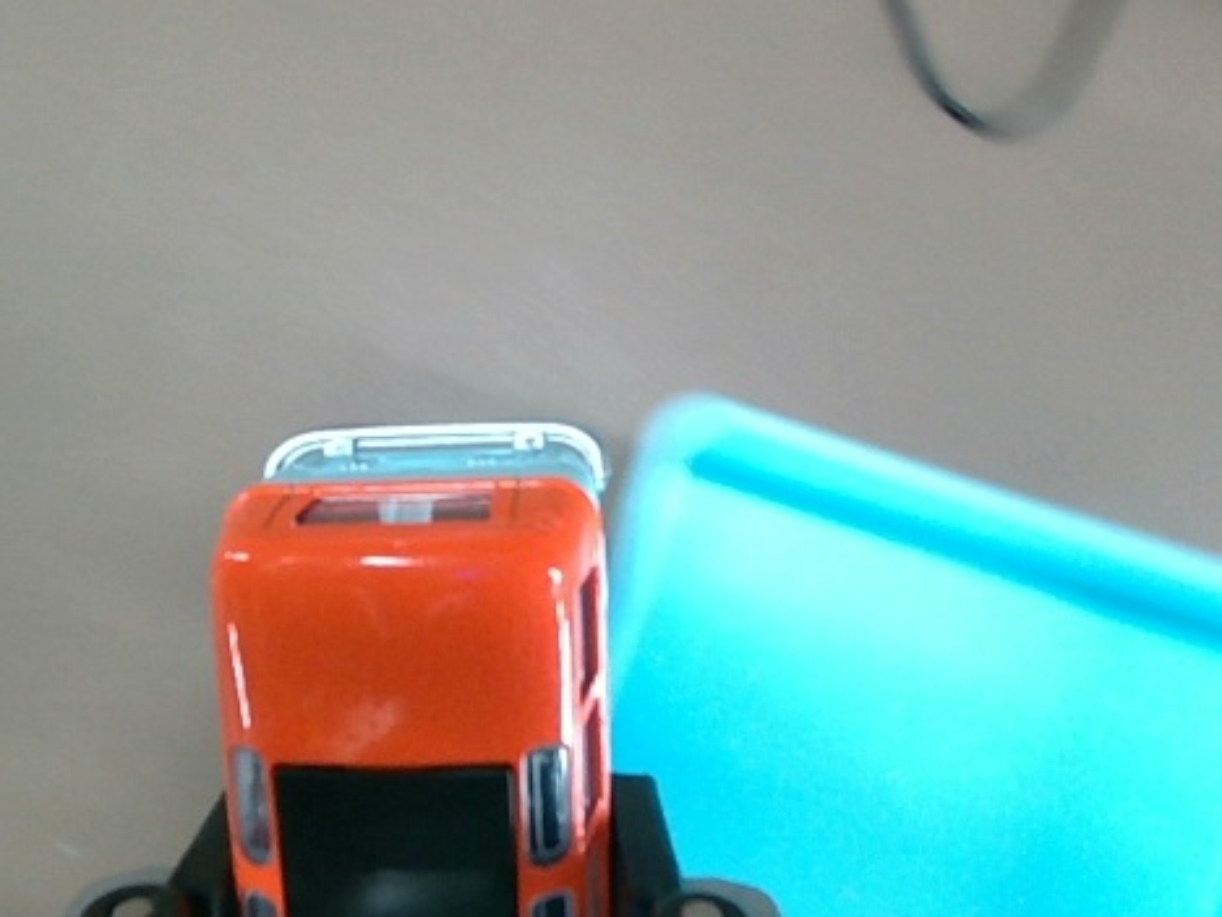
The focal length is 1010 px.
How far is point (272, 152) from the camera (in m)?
0.333
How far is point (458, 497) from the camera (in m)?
0.120
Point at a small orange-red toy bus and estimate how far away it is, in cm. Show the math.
Location: (411, 573)
Edge pixels: (225, 758), (606, 752)
Apparent span = √((606 − 225)² + (758 − 752)²) = 381 px
Real span ≈ 4.5 cm
Depth = focal length × real span / apparent span = 1010 × 4.5 / 381 = 11.9 cm
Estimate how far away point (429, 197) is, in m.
0.332
